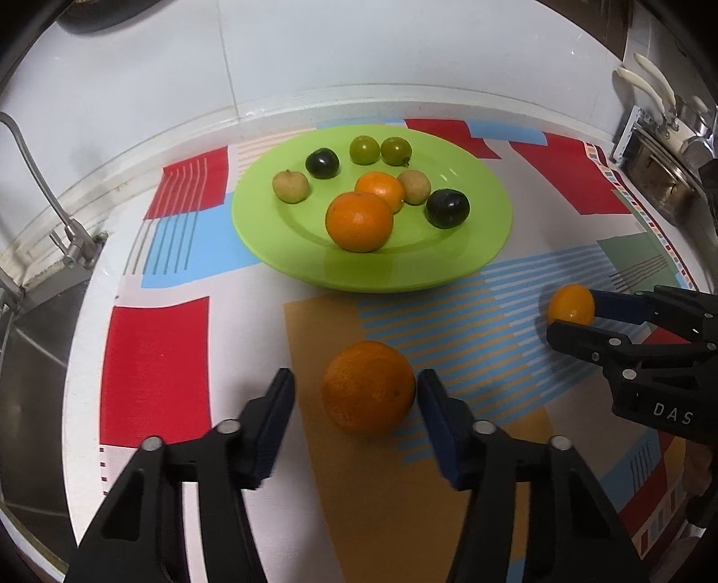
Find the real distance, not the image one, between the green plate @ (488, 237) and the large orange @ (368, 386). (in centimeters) The distance is about 13.1 cm.
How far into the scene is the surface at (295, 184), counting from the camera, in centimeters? Its depth is about 18.6 cm.
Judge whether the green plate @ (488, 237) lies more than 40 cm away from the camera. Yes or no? no
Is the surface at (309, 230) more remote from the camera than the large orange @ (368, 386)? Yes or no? yes
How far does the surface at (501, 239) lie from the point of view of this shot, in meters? 0.161 m or so.
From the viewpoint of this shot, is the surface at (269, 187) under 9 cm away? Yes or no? no
